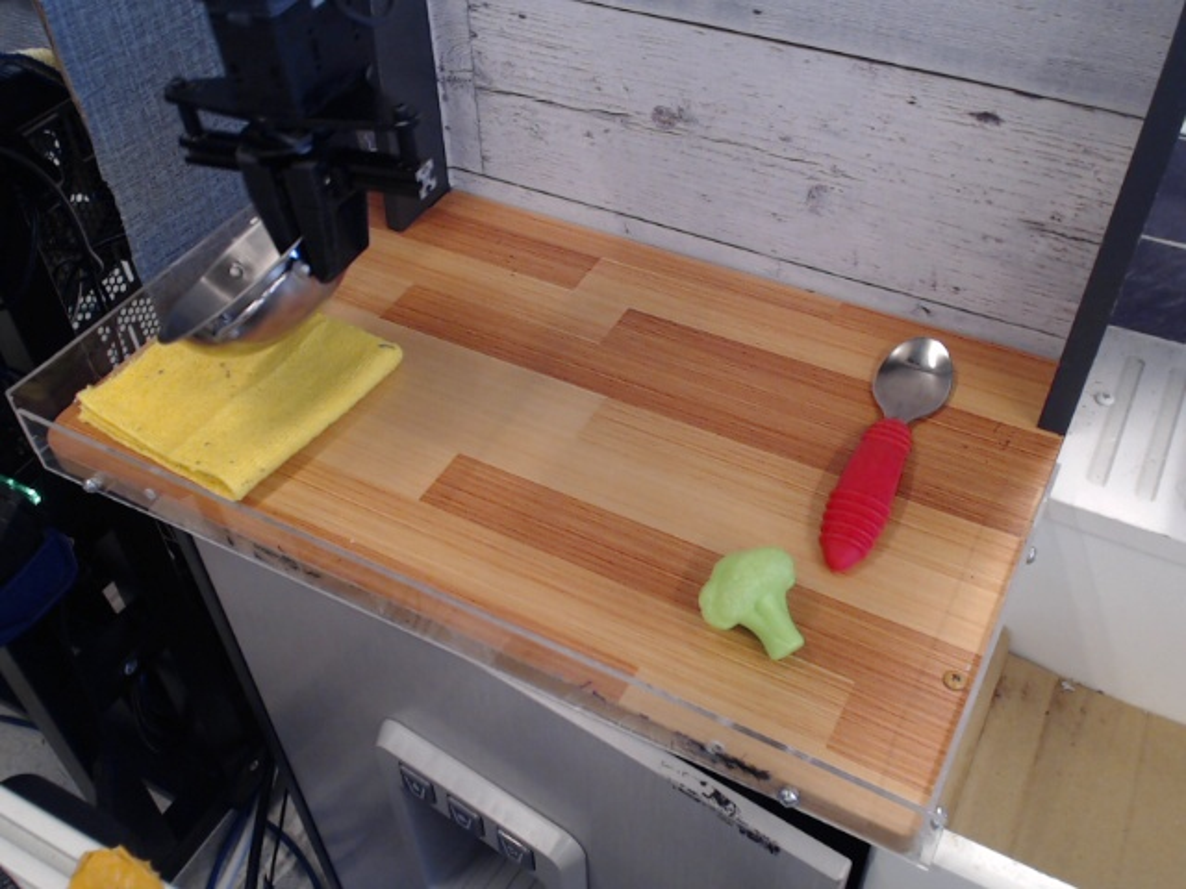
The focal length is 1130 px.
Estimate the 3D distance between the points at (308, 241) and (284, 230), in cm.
1.6
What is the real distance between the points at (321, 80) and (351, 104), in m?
0.012
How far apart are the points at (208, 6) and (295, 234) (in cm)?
9.2
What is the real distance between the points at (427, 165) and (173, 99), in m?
0.096
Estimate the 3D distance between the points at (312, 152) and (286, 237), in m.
0.039
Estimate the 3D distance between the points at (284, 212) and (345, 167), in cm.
3.4
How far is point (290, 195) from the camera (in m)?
0.412
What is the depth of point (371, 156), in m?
0.394
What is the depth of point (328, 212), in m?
0.398
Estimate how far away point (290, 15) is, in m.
0.360
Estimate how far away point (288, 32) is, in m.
0.361
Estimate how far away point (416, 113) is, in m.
0.376
